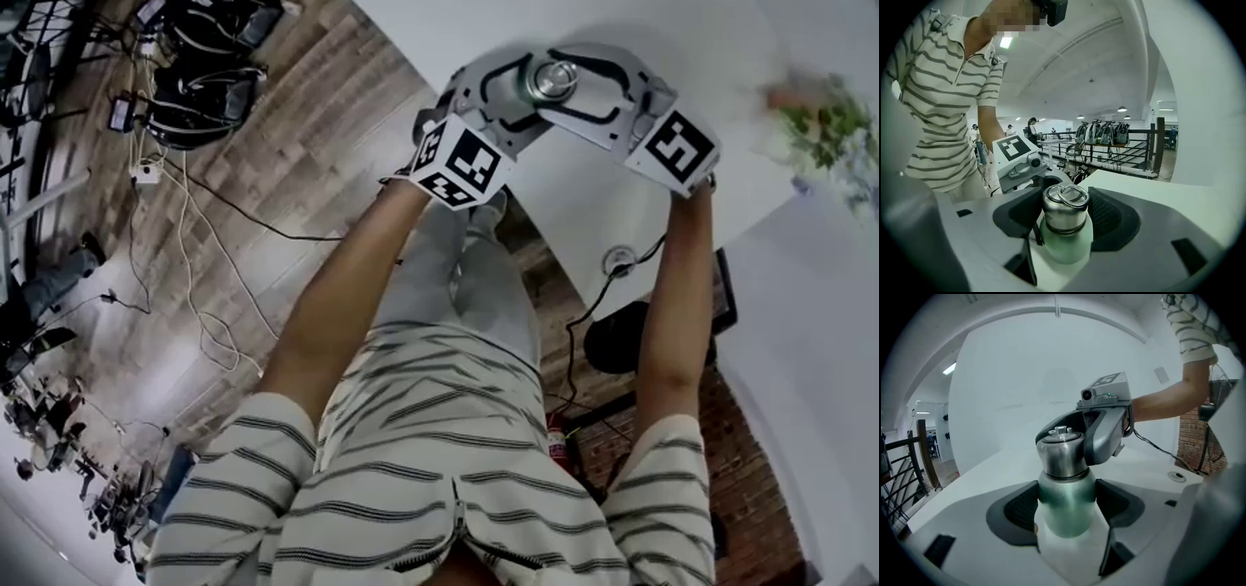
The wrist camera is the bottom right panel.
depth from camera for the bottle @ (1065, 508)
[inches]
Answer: 3.3 in from the camera.
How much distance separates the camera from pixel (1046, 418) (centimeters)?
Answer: 53.0 cm from the camera.
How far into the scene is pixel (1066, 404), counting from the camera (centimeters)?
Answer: That's 53.3 cm.
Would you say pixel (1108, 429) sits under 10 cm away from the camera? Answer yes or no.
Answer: Yes
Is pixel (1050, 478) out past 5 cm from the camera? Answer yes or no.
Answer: Yes
